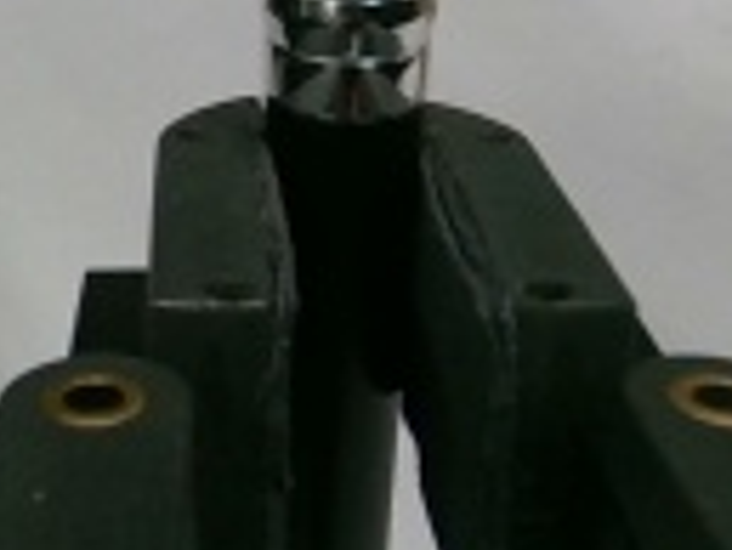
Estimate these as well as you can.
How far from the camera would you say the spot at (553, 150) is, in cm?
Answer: 24.9 centimetres
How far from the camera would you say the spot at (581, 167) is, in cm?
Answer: 24.7 centimetres
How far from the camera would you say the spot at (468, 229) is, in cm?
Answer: 8.7 centimetres
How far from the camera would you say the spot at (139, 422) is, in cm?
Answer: 6.9 centimetres
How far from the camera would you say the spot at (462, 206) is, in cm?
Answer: 8.8 centimetres
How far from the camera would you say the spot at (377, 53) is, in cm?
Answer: 7.8 centimetres
